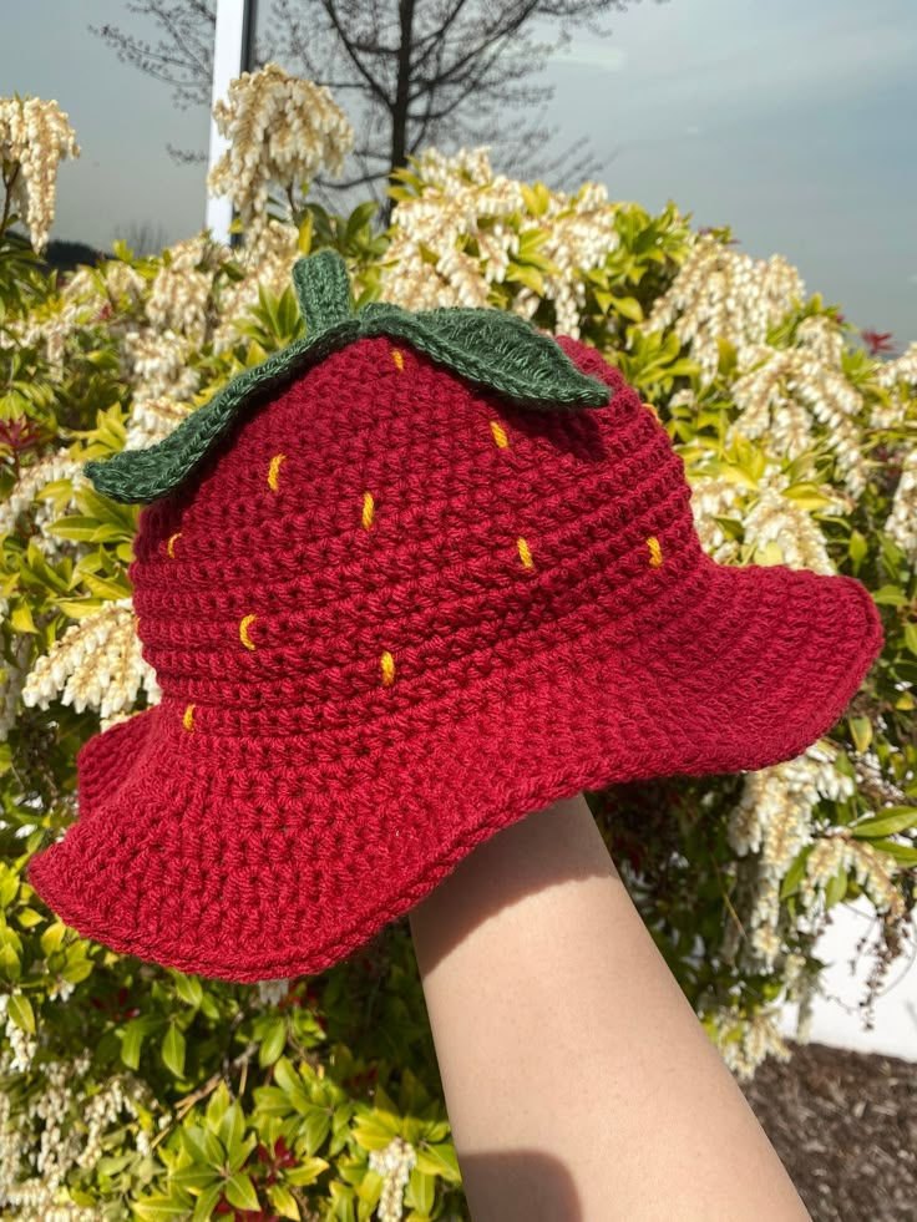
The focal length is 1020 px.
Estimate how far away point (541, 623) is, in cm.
37.3
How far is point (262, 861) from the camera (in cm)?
37.1
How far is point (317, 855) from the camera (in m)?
0.364
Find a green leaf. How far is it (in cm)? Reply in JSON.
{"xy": [208, 424], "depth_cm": 37.5}
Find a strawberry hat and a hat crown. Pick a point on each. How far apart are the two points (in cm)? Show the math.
Strawberry hat: at (414, 638), depth ≈ 36.0 cm
Hat crown: at (399, 546), depth ≈ 35.6 cm
Difference in the image plane ≈ 3.3 cm
Depth difference = 36.0 - 35.6 = 0.4 cm
Total distance = √(difference in the image plane² + depth difference²) = √(3.3² + 0.4²) = 3.3 cm
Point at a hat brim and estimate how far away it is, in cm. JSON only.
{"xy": [439, 779], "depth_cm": 35.5}
